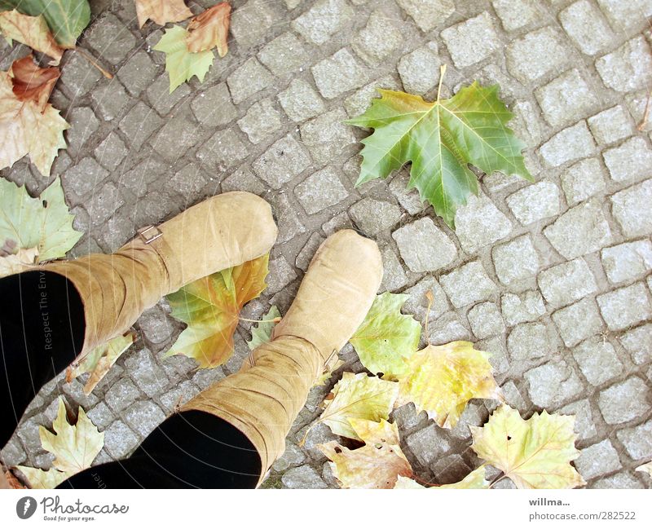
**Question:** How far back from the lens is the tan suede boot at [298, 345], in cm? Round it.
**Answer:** 79

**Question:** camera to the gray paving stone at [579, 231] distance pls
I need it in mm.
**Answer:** 798

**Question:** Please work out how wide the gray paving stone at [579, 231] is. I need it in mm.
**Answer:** 71

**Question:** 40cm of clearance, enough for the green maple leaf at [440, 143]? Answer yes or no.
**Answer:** Yes

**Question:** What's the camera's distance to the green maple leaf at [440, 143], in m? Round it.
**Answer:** 0.76

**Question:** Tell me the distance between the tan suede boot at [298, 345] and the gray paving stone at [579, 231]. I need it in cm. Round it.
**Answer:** 36

